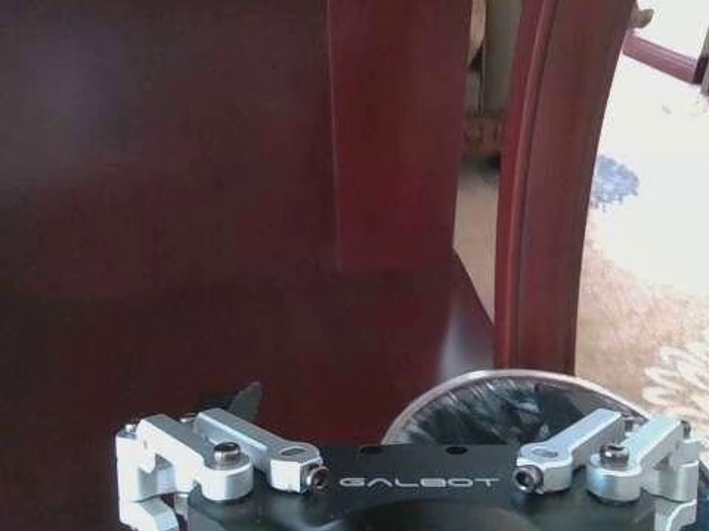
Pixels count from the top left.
nearer of point 675,105 and point 480,151: point 480,151
nearer of point 486,205 and point 271,101: point 271,101
point 281,325 depth from viewpoint: 31.3 inches
point 417,211 depth estimate: 33.4 inches
range to point 331,89: 29.1 inches
point 281,325 → point 417,211 length: 10.1 inches
